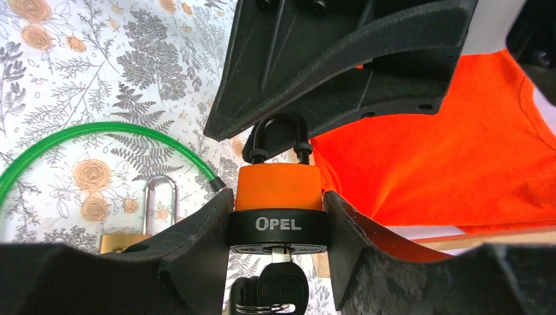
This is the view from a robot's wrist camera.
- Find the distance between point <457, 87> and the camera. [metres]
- Somewhere near 0.43 m.
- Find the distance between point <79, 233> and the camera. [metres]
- Somewhere near 0.31 m.
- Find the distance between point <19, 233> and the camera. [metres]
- Somewhere near 0.28 m.
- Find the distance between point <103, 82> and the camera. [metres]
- Somewhere near 0.37 m.
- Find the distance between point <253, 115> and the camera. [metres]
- Somewhere near 0.13 m.
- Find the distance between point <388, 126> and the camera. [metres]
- Somewhere near 0.52 m.
